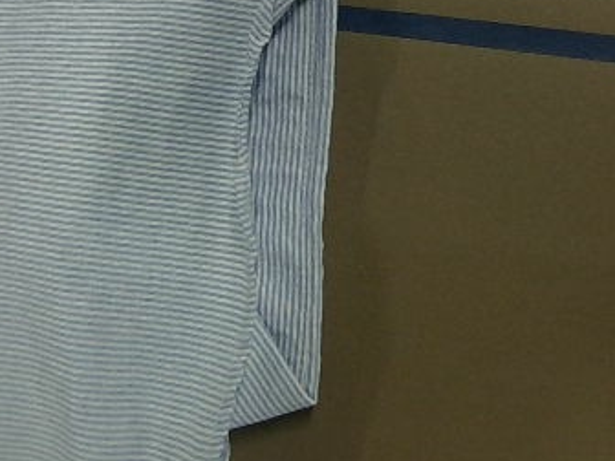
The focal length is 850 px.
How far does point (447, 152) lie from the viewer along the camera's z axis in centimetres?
31.3

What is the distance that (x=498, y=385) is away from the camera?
1.015ft

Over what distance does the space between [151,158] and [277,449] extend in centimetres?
11.8

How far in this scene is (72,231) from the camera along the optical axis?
31.9 cm

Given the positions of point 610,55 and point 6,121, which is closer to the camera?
point 610,55

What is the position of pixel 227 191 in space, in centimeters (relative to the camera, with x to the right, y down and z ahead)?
(-3.0, -1.5, 32.2)

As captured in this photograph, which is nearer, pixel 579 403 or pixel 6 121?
pixel 579 403

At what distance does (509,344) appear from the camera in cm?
30.9

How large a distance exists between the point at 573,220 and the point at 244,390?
0.134m

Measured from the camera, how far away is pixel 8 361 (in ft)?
1.078

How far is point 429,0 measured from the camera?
12.35 inches

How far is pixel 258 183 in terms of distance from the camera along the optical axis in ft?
1.055

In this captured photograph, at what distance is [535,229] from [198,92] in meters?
0.136

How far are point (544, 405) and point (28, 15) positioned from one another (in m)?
0.243

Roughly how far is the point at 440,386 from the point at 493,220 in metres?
0.063

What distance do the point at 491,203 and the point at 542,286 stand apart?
35mm

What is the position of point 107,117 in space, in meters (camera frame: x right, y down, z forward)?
(-0.076, -0.043, 0.321)

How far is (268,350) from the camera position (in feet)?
1.032

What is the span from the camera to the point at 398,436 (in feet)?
1.034

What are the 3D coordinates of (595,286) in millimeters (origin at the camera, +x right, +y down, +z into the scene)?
(103, 20, 304)
